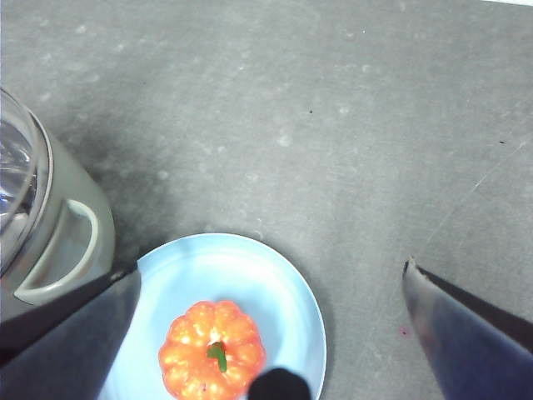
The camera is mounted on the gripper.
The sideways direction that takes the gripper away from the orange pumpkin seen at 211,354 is right.
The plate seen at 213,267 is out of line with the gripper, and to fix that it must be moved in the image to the right.
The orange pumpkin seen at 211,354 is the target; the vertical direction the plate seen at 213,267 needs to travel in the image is down.
